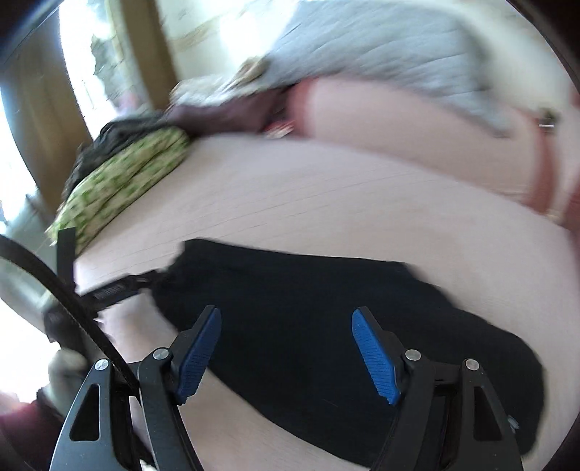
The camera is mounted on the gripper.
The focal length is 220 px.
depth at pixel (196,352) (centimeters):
7.8
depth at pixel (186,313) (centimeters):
24.0
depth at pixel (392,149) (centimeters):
45.3
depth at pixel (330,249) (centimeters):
29.4
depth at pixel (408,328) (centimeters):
18.8
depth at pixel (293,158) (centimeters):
48.3
